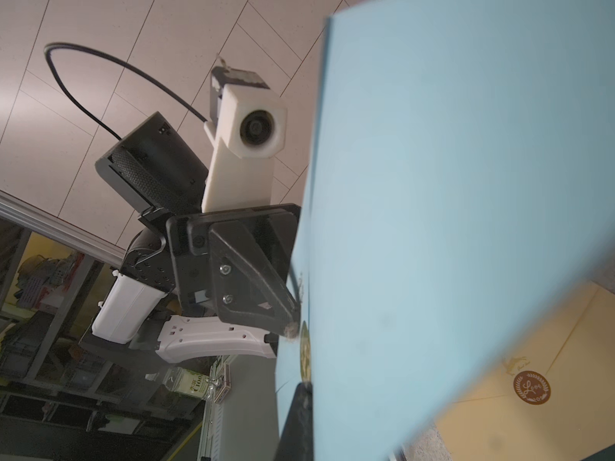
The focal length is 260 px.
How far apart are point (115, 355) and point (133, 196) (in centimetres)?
26.5

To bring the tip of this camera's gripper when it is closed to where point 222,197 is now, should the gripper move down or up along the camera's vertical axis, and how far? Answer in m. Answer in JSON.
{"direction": "up", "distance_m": 0.077}

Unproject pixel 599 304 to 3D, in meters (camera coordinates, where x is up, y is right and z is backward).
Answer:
(-0.068, 0.291, -0.247)

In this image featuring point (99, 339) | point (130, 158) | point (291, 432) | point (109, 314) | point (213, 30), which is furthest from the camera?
point (213, 30)

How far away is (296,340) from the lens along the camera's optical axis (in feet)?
0.471

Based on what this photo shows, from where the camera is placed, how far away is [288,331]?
0.486ft

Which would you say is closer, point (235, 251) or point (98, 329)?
point (235, 251)

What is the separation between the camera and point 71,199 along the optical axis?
0.609 m

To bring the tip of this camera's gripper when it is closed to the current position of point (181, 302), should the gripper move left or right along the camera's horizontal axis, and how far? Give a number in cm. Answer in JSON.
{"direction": "left", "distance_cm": 8.6}

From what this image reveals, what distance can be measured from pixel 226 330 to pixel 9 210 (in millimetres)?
578

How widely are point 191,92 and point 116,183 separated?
1.341 feet

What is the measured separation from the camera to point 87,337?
0.340 metres

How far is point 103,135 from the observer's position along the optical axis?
1.863ft

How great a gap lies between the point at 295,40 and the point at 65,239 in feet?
2.211

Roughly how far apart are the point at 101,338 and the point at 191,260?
0.949 feet

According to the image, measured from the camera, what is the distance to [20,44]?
492 mm

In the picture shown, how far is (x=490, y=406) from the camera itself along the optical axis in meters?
0.271

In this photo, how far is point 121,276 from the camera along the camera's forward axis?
0.935 feet

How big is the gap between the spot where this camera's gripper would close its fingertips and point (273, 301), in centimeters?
6.2

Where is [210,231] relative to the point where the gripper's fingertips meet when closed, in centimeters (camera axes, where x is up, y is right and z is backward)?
(5.5, -6.4, -7.4)

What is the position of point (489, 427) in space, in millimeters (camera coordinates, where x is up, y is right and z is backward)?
(-198, 197, -263)

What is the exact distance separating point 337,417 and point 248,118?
5.80 inches

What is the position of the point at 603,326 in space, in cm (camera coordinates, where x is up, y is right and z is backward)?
(-8.6, 28.4, -23.7)

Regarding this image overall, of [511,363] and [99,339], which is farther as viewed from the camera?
[99,339]

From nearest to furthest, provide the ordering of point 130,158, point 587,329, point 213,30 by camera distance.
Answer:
point 130,158, point 587,329, point 213,30

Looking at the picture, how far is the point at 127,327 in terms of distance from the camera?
0.339 m

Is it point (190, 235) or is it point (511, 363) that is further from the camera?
point (511, 363)
